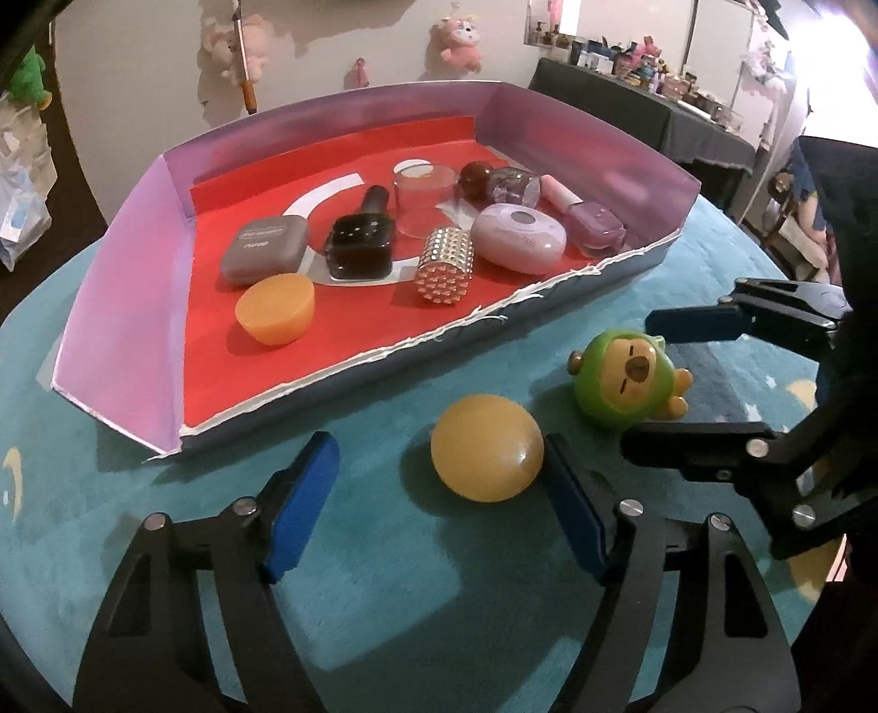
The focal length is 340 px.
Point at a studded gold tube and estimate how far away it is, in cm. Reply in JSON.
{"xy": [443, 263], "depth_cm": 13.9}
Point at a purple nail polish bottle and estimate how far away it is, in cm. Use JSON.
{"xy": [595, 221], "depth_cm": 17.8}
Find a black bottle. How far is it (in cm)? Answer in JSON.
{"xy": [360, 244], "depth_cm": 15.4}
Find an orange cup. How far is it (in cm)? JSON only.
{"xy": [275, 307], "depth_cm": 12.9}
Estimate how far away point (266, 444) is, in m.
0.116
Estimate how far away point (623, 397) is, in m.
0.106
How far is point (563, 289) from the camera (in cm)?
13.0
